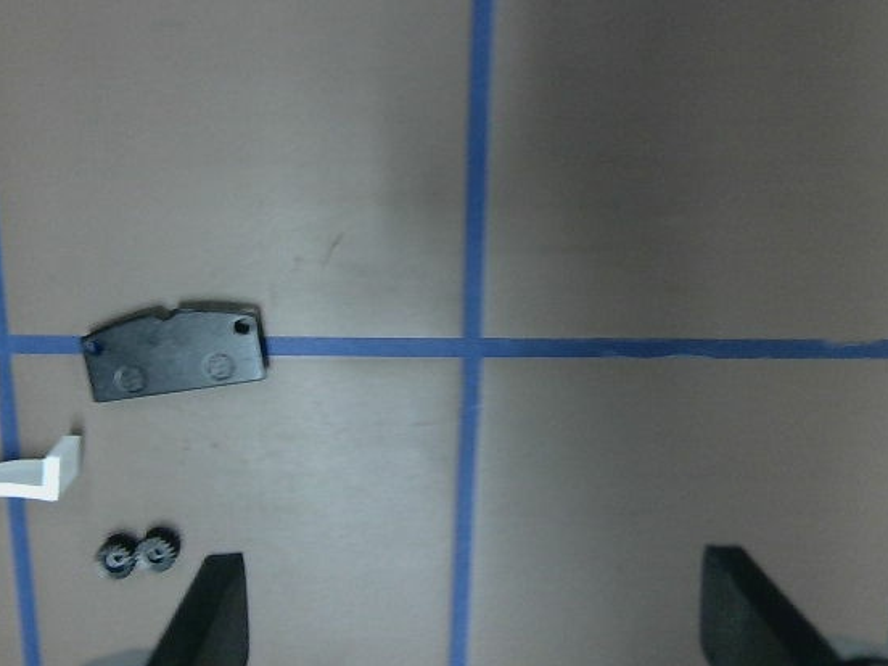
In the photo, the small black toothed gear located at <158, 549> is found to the left of the gripper.
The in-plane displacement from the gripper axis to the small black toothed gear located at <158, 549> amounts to 14.9 cm to the left and 10.3 cm down.
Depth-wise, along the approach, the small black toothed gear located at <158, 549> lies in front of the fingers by 22.7 cm.
